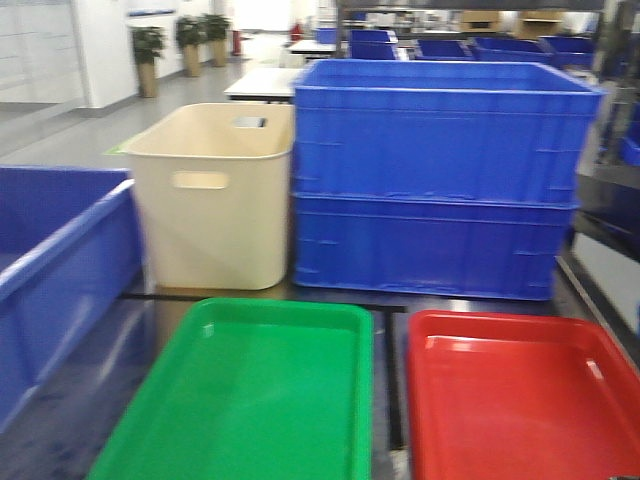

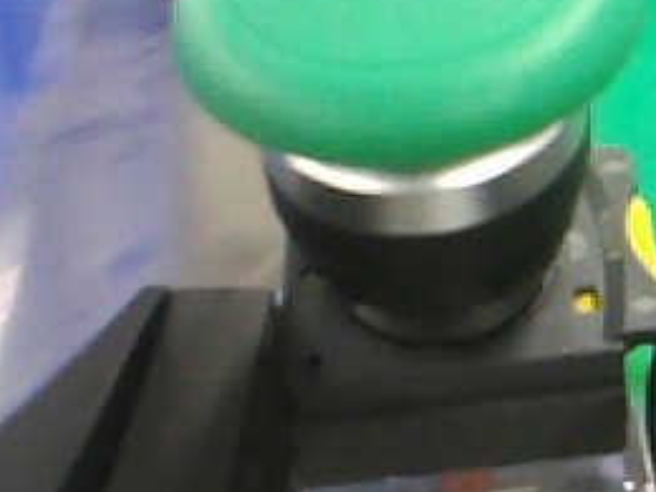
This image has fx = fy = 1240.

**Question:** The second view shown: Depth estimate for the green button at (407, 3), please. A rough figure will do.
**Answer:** 91mm

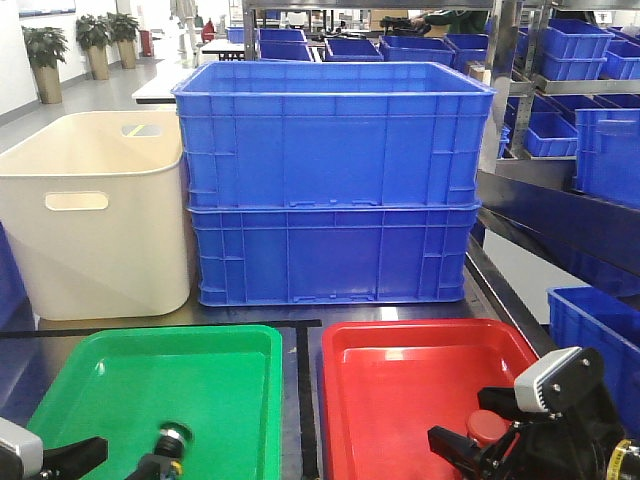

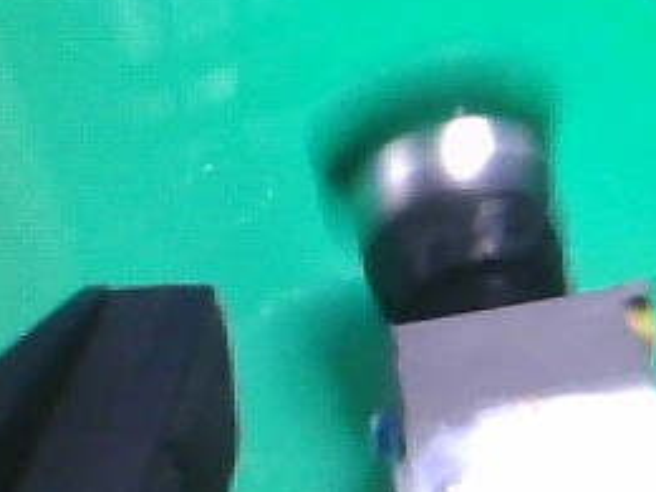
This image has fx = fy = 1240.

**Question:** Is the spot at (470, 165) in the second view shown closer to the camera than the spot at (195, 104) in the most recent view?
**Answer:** Yes

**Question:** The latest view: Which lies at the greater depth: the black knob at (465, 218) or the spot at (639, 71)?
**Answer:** The spot at (639, 71)

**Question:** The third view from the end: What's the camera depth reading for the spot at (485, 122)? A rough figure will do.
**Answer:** 86mm

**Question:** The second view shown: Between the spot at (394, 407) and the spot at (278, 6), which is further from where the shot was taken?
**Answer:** The spot at (394, 407)

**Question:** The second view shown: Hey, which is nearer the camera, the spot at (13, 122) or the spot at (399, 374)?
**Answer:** The spot at (399, 374)

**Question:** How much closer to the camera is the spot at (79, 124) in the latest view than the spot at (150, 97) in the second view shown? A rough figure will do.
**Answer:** 167mm

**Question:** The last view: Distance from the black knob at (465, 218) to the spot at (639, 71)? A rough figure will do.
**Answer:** 83mm

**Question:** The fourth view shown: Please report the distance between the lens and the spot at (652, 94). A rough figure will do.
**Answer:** 244mm

